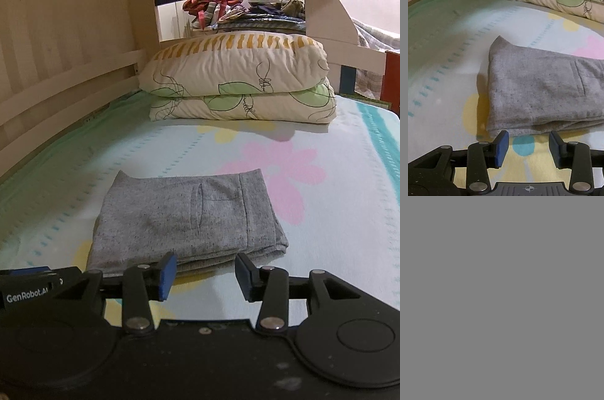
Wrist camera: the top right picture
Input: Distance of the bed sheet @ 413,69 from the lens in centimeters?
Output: 36.8
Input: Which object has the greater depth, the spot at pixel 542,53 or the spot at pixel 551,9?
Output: spot at pixel 551,9
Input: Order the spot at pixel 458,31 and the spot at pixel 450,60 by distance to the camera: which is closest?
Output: spot at pixel 450,60
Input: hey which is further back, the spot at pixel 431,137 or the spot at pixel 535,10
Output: spot at pixel 535,10
